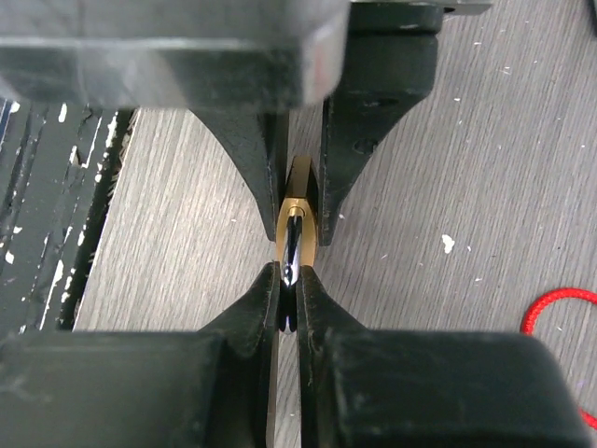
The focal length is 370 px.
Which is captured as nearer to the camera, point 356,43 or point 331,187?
point 356,43

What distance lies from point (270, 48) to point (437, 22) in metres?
0.057

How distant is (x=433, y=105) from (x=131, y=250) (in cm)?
19.1

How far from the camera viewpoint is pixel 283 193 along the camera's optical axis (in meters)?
0.159

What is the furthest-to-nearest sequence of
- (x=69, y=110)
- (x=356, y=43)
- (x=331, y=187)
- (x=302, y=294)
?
(x=69, y=110)
(x=331, y=187)
(x=302, y=294)
(x=356, y=43)

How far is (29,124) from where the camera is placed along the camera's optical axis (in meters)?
0.205

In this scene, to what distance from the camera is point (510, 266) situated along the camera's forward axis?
0.688 feet

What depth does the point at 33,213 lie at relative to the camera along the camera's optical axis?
20.5cm

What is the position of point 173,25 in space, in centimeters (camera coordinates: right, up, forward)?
(-1.1, 1.8, 3.3)

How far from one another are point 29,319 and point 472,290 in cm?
25.3

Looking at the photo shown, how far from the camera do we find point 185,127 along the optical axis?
0.681 ft

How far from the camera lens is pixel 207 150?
208 millimetres

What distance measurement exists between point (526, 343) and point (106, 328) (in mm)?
220

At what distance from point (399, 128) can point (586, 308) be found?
0.150 meters

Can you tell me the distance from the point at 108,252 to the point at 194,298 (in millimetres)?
55

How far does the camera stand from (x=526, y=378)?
0.104 feet

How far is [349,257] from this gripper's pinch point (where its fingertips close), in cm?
6.8

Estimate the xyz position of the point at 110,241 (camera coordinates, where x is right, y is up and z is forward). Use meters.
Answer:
(-0.104, -0.007, 0.207)

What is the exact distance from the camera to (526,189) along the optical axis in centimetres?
21.0

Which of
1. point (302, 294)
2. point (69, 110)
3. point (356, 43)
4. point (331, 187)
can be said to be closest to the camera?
point (356, 43)

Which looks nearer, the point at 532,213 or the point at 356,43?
the point at 356,43

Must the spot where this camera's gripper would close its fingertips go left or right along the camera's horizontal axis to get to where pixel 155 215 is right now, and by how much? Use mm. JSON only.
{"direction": "left", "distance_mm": 76}

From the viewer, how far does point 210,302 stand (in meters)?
0.208

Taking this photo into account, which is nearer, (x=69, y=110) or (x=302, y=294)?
(x=302, y=294)

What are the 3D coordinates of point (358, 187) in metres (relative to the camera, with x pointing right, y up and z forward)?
(0.037, 0.023, 0.208)

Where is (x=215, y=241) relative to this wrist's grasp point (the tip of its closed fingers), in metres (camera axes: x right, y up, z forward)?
(-0.042, 0.010, 0.058)

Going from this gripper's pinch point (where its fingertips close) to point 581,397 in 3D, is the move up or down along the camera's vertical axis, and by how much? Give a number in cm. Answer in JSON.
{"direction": "down", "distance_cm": 8.0}
